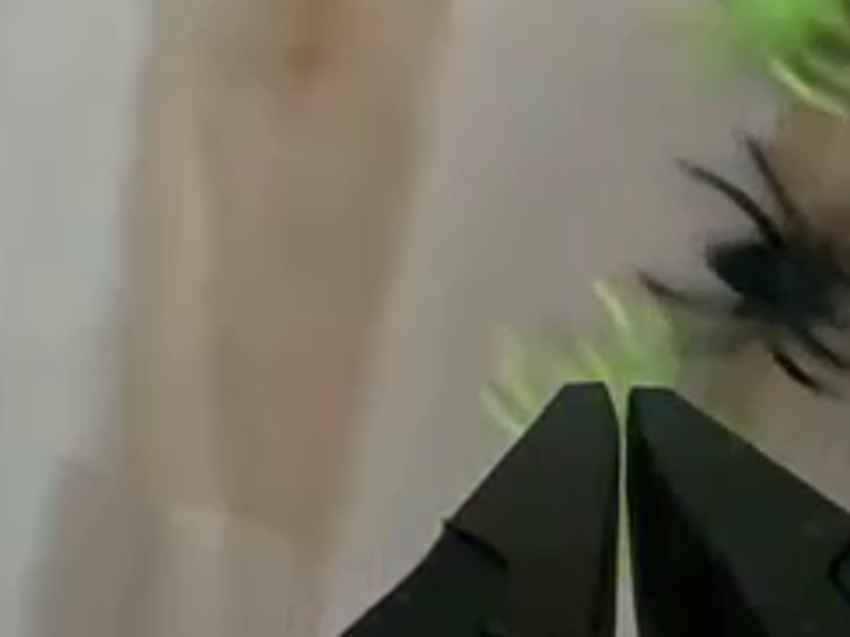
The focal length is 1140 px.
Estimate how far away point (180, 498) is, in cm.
16.0
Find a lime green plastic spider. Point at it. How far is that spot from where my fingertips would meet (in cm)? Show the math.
Where the fingertips would meet: at (622, 436), depth ~ 11.0 cm
Lime green plastic spider: at (627, 355), depth ~ 14.7 cm
Ahead = object depth - fingertip depth = 14.7 - 11.0 = 3.7 cm
Right of the fingertips ~ 0.4 cm
Down from the fingertips ~ -0.4 cm
Distance = sqrt(ahead**2 + right**2 + down**2) = sqrt(3.7**2 + 0.4**2 + (-0.4)**2) = 3.7 cm
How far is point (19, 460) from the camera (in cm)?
16.4
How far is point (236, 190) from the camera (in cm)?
15.5
